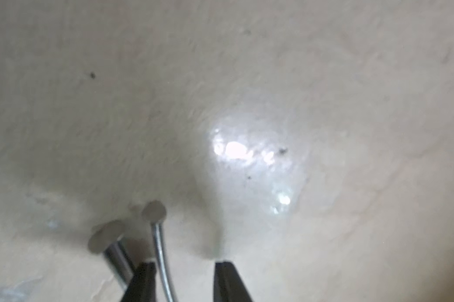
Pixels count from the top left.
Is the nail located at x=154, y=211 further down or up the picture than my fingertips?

In the picture, the nail located at x=154, y=211 appears further up.

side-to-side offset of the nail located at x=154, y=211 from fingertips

The side-to-side move that centers the gripper on the nail located at x=154, y=211 is 12 millimetres left.

